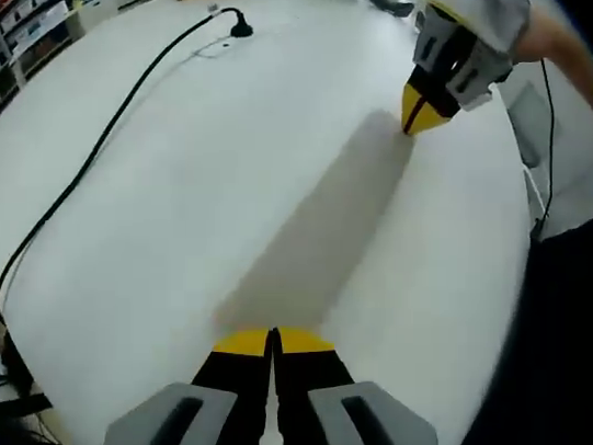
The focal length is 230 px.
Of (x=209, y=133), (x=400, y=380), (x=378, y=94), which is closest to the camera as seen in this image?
(x=400, y=380)

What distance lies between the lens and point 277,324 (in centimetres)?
14.5

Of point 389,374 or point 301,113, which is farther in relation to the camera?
point 301,113

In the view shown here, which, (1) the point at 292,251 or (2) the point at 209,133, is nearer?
(1) the point at 292,251

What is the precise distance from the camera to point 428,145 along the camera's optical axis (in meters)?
0.237

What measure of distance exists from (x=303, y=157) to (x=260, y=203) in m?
0.058

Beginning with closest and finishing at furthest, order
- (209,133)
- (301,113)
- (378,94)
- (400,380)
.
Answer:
(400,380)
(209,133)
(301,113)
(378,94)

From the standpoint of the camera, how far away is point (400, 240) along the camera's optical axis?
18.3cm

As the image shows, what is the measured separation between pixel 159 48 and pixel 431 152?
0.432m

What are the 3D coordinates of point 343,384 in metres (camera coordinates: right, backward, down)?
(0.016, -0.061, 0.052)

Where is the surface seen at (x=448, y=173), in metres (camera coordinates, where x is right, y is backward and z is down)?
(0.180, -0.226, -0.057)

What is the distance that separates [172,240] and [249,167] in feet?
0.282

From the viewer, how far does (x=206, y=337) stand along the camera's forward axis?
0.448 ft

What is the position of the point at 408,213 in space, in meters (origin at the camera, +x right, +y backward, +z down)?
(0.102, -0.195, -0.009)

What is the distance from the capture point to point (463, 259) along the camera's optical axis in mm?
189

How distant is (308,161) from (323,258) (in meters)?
0.085

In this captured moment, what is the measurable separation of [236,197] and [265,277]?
66 mm

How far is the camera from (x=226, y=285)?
5.97 inches

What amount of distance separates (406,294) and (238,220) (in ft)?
0.478

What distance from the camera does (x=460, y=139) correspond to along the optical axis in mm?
260

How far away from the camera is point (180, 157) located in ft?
0.595

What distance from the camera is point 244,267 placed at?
0.518 feet

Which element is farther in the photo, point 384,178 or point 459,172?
point 459,172
